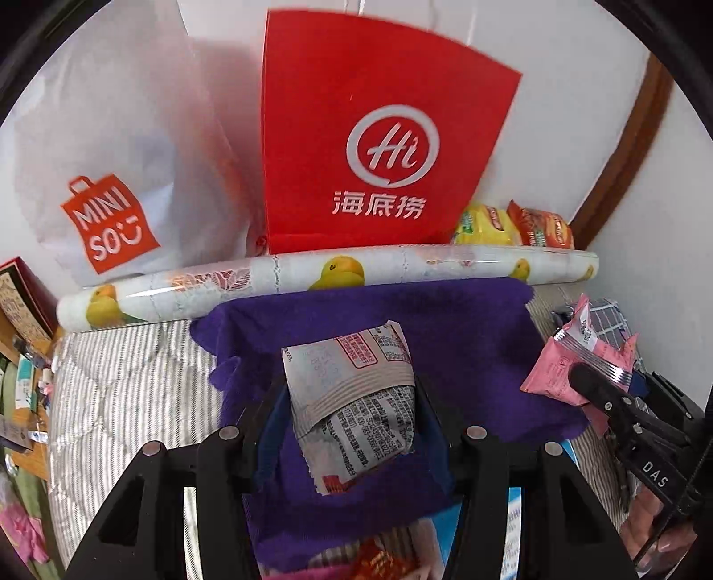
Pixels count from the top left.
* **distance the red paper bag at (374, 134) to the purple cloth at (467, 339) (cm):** 22.7
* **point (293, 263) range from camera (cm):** 23.8
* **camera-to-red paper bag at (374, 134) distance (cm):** 19.4
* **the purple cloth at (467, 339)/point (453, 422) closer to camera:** point (453, 422)
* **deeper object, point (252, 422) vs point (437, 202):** point (437, 202)
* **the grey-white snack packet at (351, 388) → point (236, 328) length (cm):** 16.0
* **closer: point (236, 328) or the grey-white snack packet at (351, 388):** grey-white snack packet at (351, 388)
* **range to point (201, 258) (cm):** 23.4
